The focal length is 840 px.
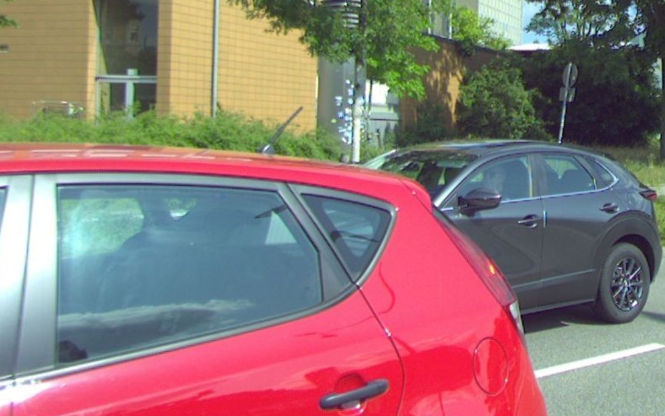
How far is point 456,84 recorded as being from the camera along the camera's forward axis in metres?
35.5

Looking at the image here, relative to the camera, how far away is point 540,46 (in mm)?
41037

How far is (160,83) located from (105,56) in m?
2.43

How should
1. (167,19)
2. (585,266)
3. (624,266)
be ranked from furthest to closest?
(167,19) > (624,266) > (585,266)

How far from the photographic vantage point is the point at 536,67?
38.5 m

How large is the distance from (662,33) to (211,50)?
1433cm

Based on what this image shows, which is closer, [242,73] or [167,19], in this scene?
[167,19]

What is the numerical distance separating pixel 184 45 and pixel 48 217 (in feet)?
68.0

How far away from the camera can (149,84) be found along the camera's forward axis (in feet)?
82.5

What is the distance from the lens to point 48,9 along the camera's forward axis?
2326 centimetres

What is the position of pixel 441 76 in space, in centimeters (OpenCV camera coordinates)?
(457, -527, 3437)

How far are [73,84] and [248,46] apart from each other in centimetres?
462

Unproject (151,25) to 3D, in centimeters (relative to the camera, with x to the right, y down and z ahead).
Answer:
(-513, -508, 2496)

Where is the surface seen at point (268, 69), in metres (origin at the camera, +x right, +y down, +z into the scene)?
(-1.82, -3.93, 24.99)

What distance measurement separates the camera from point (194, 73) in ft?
74.2

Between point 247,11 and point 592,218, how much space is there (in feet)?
13.6

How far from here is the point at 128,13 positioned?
79.1 ft

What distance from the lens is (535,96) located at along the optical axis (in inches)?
1519

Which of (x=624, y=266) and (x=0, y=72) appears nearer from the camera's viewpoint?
(x=624, y=266)

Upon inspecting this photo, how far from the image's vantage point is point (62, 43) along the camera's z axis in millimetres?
23216

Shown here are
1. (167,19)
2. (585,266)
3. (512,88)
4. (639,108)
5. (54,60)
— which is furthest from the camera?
(639,108)

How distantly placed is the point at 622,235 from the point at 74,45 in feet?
62.3

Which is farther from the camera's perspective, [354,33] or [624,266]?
[354,33]
